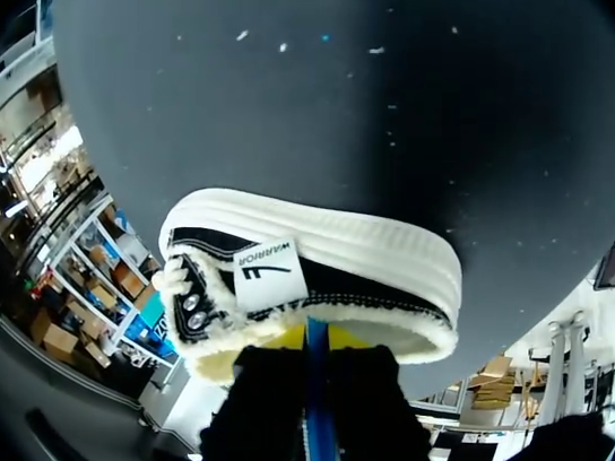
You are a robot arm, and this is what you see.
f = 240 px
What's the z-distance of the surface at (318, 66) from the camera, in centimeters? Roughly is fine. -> The camera is 8 cm from the surface at (318, 66).
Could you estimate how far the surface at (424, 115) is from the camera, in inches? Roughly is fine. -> The surface at (424, 115) sits about 3 in away.
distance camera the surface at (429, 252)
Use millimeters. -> About 98 mm from the camera.
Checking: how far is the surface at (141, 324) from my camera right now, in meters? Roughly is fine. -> Close to 2.45 m.
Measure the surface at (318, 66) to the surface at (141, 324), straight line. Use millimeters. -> It's about 3531 mm.
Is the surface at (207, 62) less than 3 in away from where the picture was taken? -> no
